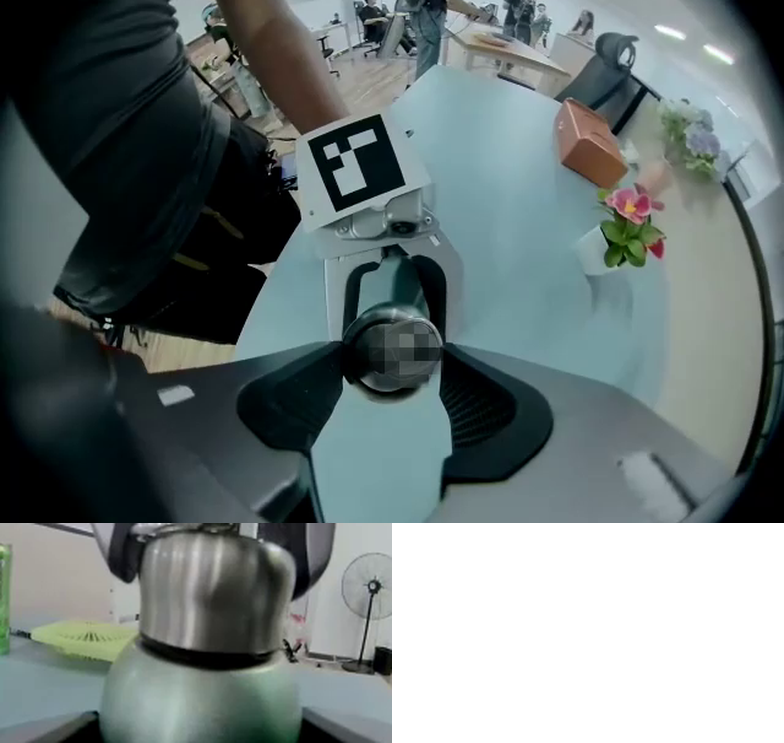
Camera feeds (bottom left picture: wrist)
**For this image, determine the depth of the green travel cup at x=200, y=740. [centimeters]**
7.2 centimeters.

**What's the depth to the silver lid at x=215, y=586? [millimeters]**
72 millimeters.

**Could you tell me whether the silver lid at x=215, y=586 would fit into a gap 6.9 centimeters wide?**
Yep.

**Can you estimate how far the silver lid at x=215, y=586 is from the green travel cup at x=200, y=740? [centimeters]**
5.1 centimeters.

